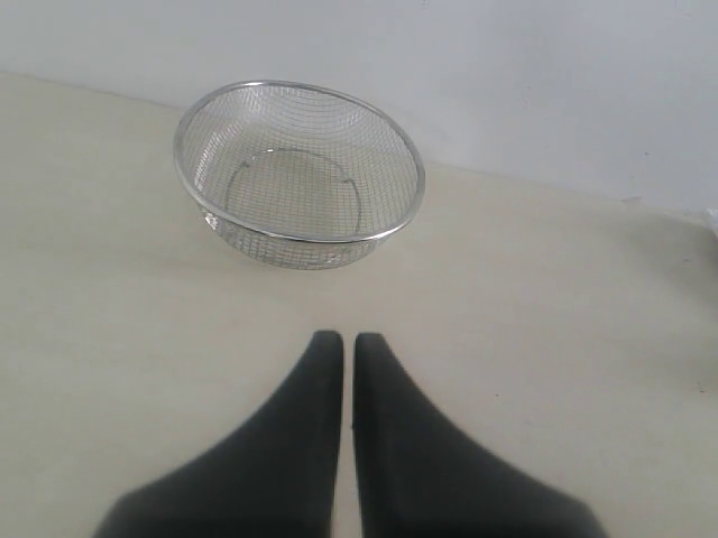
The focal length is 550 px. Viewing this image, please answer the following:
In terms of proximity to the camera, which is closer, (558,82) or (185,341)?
(185,341)

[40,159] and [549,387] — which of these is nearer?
[549,387]

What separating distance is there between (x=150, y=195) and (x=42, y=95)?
9.02 inches

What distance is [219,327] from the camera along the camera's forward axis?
0.37 m

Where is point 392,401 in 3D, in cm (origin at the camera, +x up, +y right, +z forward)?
(-2.3, 0.5, 8.1)

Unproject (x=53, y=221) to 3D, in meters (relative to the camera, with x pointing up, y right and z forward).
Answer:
(0.018, -0.234, 0.431)

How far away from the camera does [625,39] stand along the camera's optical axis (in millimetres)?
575

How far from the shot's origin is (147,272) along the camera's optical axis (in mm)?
404

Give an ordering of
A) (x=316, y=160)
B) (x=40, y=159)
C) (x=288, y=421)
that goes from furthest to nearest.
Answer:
(x=316, y=160) > (x=40, y=159) > (x=288, y=421)

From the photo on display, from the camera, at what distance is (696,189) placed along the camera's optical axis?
68.1 centimetres

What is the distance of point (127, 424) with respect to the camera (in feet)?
0.99

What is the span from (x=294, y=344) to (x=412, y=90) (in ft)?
1.17

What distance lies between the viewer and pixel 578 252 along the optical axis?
1.843 ft

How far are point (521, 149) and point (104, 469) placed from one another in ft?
1.80

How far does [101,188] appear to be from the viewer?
48.1 cm

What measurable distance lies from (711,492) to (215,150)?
46.6 cm

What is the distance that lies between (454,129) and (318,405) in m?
0.60

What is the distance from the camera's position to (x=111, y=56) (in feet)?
1.99

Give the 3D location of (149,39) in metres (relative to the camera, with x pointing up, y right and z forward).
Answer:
(0.217, -0.219, 0.591)

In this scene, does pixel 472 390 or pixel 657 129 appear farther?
pixel 657 129

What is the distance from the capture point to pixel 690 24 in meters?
0.56

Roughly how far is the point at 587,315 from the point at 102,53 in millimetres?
558

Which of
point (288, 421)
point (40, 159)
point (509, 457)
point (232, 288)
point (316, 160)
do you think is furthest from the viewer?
point (316, 160)
